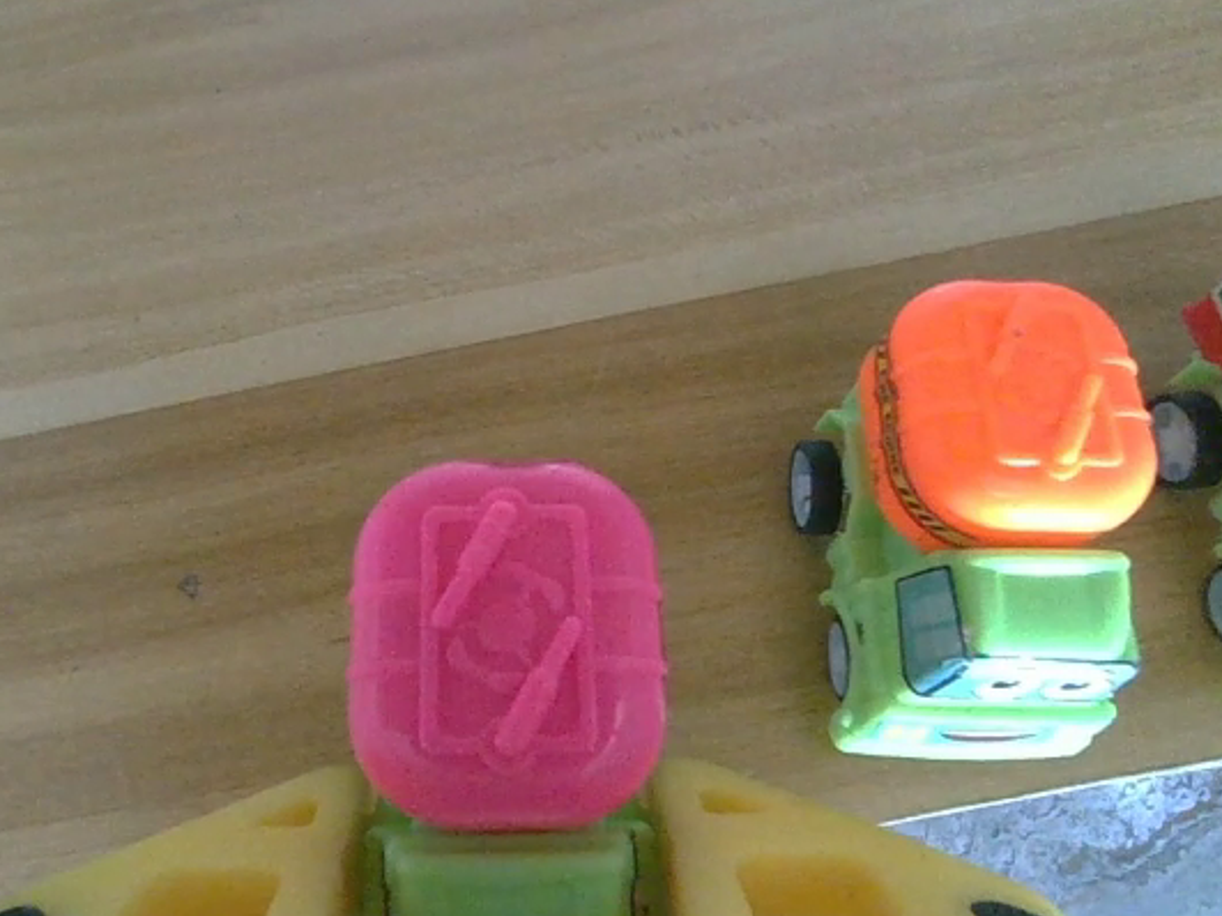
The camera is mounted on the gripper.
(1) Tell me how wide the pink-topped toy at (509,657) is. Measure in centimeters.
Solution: 2.5 cm
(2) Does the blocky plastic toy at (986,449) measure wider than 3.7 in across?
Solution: no
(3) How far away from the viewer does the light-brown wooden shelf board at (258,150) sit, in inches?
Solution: 6.4 in
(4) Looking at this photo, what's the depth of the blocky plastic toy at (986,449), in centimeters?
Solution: 8.8 cm
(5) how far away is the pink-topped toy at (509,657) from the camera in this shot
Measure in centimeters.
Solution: 7.1 cm
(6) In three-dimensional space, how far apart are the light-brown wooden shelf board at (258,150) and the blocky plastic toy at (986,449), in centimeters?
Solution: 13.2 cm
